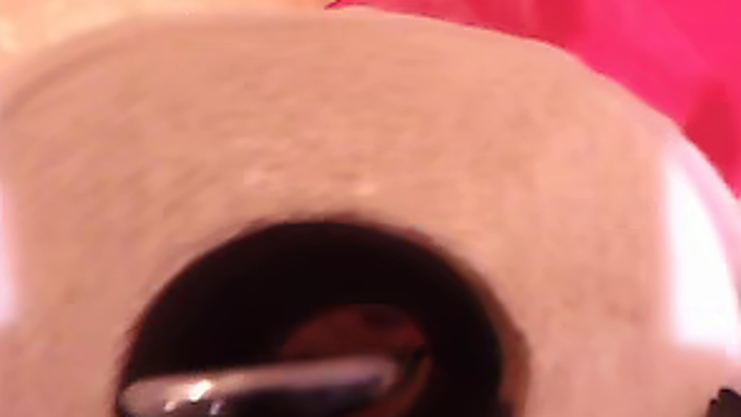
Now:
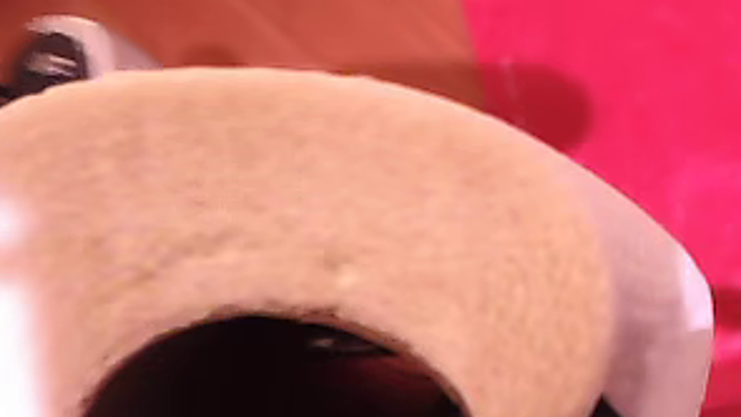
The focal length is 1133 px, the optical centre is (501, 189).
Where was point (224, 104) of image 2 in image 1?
moved
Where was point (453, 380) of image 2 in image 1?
moved
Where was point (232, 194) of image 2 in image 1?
moved
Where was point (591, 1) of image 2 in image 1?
out of view
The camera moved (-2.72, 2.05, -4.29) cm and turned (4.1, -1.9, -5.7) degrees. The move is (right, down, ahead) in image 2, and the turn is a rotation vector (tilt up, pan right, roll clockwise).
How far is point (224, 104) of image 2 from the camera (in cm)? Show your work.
In image 1: it moved, so can't triangulate
Estimated depth: about 10.9 cm
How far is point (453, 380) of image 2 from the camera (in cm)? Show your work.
In image 1: it moved, so can't triangulate
Estimated depth: about 11.0 cm
